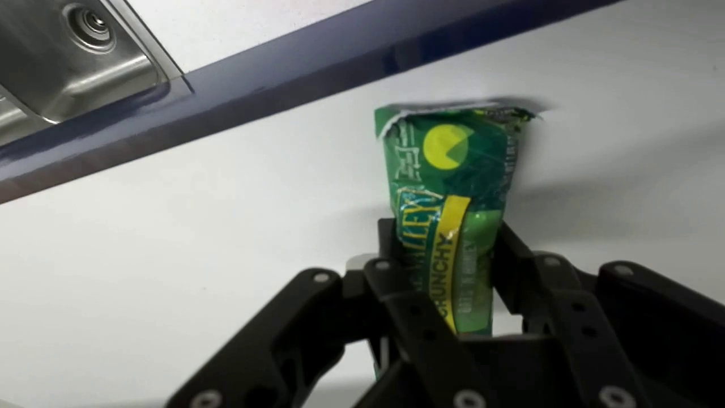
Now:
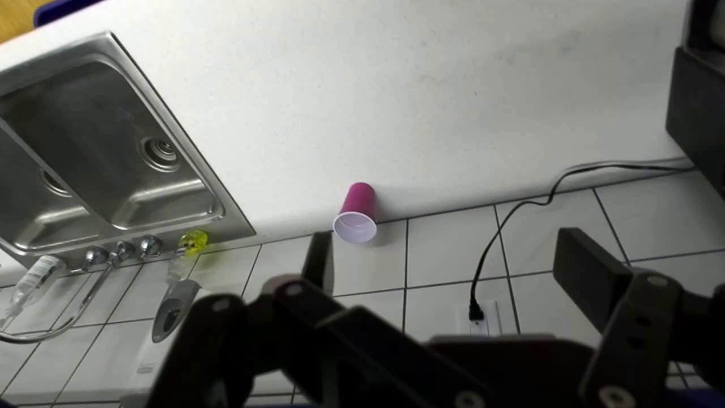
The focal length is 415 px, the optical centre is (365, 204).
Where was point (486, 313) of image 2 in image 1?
hidden
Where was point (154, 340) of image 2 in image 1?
hidden
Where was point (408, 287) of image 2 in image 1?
hidden
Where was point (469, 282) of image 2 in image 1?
hidden
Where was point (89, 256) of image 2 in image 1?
hidden
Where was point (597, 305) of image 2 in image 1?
on the gripper
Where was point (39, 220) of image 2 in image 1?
out of view
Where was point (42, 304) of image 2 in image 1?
out of view
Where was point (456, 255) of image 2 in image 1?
hidden
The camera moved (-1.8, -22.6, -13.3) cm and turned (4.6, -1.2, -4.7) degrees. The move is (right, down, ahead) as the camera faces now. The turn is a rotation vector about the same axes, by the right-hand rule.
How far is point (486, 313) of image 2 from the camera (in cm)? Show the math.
Same point in image 1: hidden, so can't triangulate
Estimated depth ~ 72.2 cm
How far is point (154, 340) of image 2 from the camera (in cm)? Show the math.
Same point in image 1: hidden, so can't triangulate
Estimated depth ~ 82.6 cm
